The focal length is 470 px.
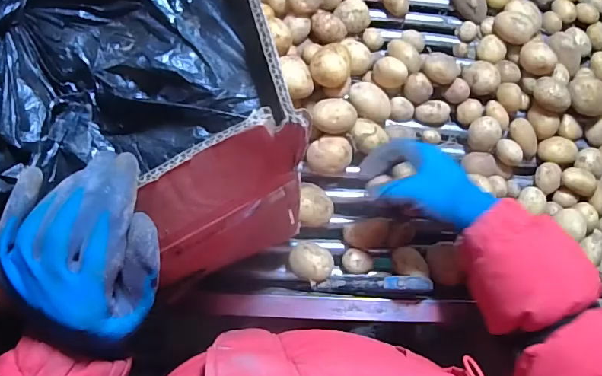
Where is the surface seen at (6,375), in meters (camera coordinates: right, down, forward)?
(-0.200, 0.123, 0.254)

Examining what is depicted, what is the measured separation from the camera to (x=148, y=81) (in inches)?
11.90

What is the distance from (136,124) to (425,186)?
263 millimetres

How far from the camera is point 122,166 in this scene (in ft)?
0.79

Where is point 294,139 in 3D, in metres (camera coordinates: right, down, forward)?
(-0.004, -0.031, 0.294)

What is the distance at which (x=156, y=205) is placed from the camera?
0.27 meters

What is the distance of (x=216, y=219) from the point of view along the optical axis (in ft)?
1.03

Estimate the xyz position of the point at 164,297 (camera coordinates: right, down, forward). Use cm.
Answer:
(-13.7, 11.0, 45.0)

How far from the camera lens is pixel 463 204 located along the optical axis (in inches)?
16.38

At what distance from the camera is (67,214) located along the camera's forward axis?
231 millimetres

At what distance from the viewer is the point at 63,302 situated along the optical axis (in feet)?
0.76

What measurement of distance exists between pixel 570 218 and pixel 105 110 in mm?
495

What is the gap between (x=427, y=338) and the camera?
1.22 metres

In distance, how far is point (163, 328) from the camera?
0.59m
